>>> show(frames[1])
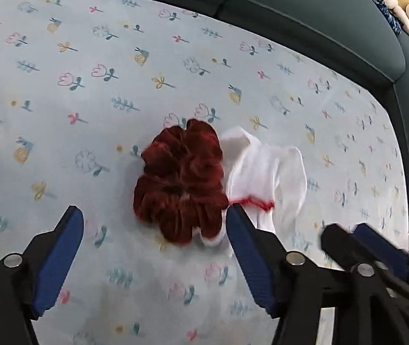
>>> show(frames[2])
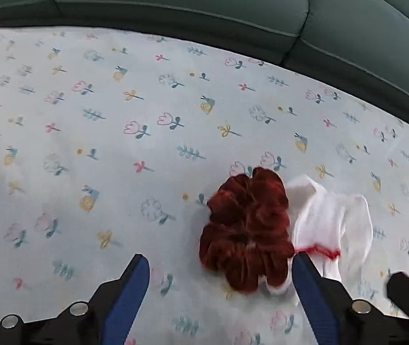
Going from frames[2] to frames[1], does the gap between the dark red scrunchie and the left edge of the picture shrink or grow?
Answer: shrink
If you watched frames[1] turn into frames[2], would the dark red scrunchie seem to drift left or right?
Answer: right
